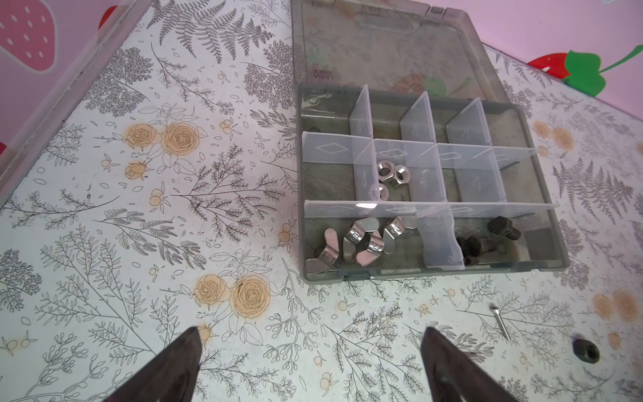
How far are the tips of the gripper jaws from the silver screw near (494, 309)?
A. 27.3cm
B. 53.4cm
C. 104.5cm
A

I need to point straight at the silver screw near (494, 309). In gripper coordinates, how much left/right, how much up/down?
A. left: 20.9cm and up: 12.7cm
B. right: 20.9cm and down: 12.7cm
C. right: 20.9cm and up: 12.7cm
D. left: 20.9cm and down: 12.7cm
B

